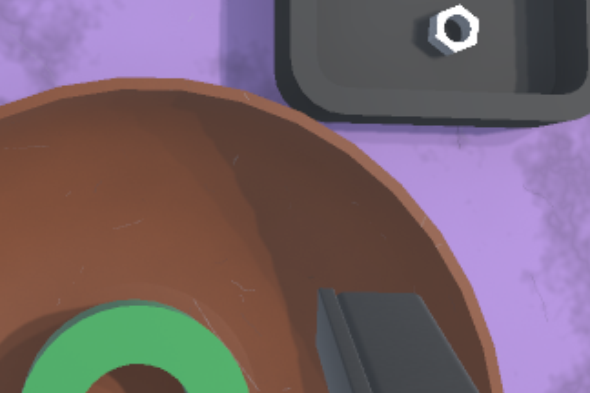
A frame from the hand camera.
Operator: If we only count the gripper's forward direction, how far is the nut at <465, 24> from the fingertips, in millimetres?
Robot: 150 mm
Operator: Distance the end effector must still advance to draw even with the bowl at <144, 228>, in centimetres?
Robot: 11.7 cm
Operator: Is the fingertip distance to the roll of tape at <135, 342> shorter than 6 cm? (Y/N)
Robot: N
